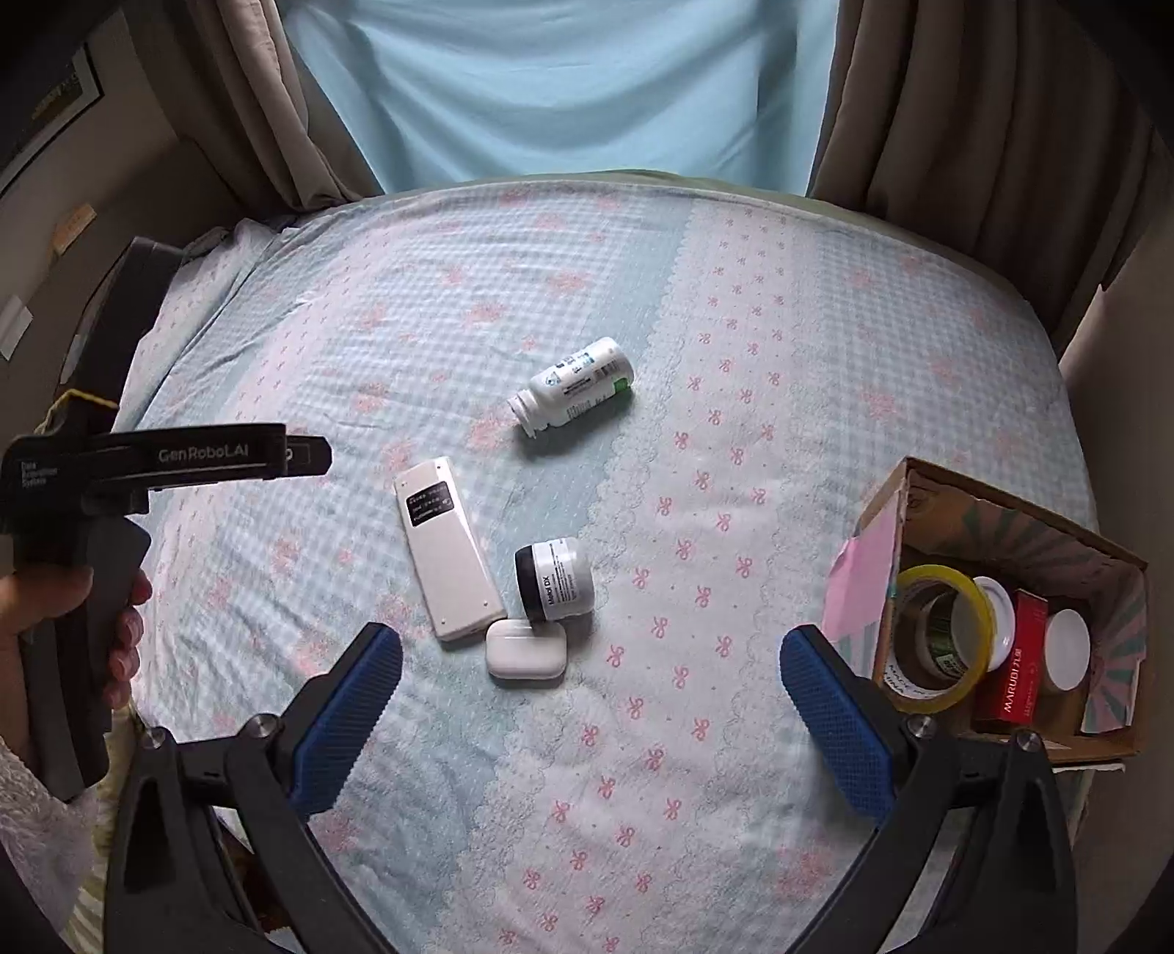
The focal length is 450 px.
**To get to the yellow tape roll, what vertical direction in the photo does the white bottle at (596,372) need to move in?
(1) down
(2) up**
1

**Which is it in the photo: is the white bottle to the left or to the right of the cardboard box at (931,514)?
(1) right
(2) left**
2

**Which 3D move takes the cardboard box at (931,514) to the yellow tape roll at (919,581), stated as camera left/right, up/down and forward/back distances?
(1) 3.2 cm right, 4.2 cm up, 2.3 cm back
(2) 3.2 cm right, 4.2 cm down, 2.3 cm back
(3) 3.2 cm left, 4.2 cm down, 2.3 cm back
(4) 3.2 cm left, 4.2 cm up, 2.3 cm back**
3

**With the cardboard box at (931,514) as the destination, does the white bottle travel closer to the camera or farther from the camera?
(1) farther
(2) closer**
2

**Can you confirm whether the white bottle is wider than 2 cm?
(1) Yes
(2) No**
1

